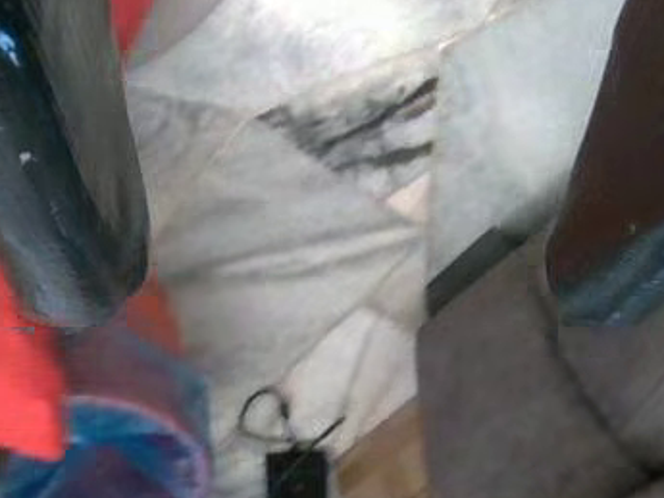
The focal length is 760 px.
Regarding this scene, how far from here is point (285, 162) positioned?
0.887 meters

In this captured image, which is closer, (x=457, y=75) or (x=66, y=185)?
(x=66, y=185)

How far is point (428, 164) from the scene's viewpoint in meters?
0.914

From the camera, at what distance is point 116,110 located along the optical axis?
8.4 centimetres

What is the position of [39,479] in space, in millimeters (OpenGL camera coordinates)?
(-343, -271, -855)

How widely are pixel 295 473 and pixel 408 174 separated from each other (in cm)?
54.2

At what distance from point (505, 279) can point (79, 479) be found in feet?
1.810

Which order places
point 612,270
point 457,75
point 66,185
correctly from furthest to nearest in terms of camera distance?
point 457,75 > point 612,270 > point 66,185

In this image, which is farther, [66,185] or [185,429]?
[185,429]

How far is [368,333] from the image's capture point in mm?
1065

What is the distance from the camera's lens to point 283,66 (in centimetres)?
81.8

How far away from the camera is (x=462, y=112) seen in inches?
34.67

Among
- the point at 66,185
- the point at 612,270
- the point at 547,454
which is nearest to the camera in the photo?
the point at 66,185

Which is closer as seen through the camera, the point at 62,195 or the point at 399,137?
the point at 62,195

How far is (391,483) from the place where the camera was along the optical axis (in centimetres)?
110.0

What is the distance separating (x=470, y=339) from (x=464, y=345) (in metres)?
0.010

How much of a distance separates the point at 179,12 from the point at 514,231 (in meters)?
0.500

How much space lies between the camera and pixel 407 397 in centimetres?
115.4

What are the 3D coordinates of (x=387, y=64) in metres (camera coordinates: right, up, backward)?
(0.058, 0.196, -0.833)

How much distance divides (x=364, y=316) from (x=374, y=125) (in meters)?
0.286

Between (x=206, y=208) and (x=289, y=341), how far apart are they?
9.63 inches

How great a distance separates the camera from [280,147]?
874 millimetres

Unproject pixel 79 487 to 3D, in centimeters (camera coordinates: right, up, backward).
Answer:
(-30.0, -28.5, -87.1)
